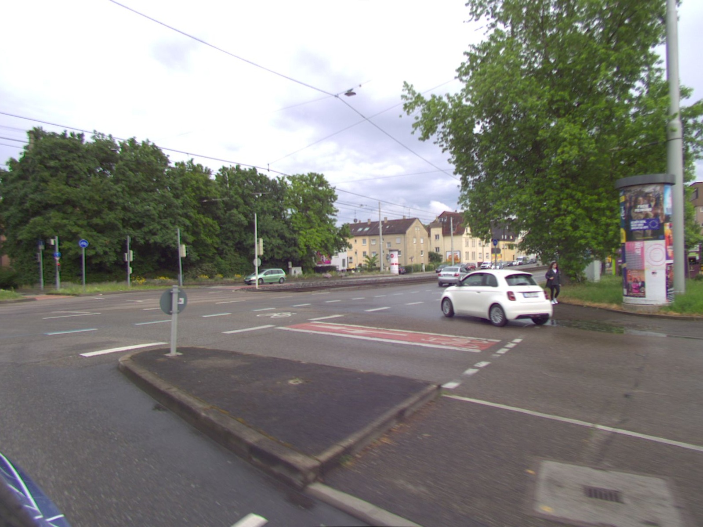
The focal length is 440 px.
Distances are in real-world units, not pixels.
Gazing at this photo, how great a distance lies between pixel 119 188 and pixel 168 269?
9963 millimetres

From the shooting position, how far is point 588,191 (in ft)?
58.2

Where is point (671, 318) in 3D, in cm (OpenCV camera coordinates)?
(916, 153, 1224)

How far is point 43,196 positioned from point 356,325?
1378 inches

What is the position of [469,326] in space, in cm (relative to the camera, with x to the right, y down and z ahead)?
(331, 170, 1213)

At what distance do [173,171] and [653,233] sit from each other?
42.6 meters

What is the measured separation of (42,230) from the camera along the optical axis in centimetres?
3364

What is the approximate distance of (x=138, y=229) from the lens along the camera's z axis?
3993 cm

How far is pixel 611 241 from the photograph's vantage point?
16.8 metres

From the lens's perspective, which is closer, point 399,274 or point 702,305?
point 702,305

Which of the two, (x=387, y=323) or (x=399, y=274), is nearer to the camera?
(x=387, y=323)

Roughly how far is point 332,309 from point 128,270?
3160 cm

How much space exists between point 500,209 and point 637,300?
6.75 meters

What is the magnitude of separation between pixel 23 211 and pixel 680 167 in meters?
42.9

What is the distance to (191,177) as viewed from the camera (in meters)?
44.2

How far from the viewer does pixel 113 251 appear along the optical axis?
36801mm

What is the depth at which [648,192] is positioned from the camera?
12.9 meters

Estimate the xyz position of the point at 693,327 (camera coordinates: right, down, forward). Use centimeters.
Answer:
(860, 156, 1071)

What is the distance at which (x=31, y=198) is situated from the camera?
34964 mm

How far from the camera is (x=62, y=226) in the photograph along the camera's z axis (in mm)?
34115

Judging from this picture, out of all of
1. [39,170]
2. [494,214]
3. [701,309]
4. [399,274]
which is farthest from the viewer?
[399,274]

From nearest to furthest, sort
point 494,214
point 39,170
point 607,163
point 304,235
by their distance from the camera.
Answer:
point 607,163
point 494,214
point 39,170
point 304,235

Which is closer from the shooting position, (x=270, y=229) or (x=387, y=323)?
(x=387, y=323)
